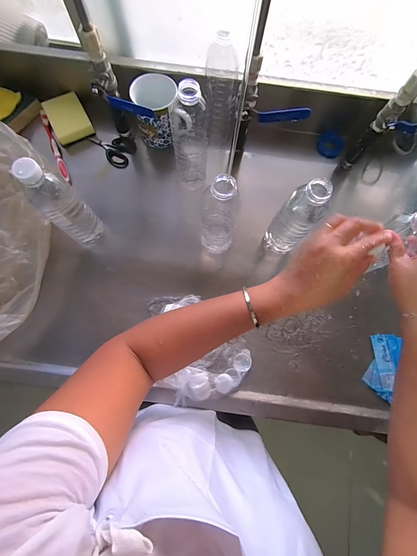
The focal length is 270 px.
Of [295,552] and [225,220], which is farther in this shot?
[225,220]

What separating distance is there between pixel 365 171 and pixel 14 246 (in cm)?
78.7

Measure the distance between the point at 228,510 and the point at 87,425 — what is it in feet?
0.483

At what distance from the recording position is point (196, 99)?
1.263 ft

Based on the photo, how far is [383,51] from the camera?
513 millimetres

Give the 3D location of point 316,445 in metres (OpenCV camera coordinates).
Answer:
(0.396, 0.611, 0.980)

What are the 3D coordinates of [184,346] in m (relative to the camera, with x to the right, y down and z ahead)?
(-0.029, 0.083, 0.327)

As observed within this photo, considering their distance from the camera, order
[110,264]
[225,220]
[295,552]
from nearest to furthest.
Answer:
[295,552]
[225,220]
[110,264]

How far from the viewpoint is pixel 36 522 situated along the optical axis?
15.4cm

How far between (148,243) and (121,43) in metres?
0.442

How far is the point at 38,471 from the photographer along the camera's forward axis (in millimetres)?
177

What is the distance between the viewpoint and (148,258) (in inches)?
21.68

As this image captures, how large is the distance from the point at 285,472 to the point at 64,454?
1.064 metres

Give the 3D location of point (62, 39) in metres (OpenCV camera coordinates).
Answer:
(-0.340, -0.554, 0.625)

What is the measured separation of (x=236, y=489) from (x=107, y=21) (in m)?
0.823

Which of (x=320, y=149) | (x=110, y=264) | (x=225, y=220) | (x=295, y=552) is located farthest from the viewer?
(x=320, y=149)

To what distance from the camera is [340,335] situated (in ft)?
1.669

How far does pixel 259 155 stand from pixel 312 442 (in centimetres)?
99.9

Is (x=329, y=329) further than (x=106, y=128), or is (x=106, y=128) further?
(x=106, y=128)

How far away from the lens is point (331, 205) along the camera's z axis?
67.0 centimetres

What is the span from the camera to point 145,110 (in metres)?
0.462

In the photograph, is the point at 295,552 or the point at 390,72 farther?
the point at 390,72

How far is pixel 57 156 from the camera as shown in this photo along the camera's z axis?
0.573 m
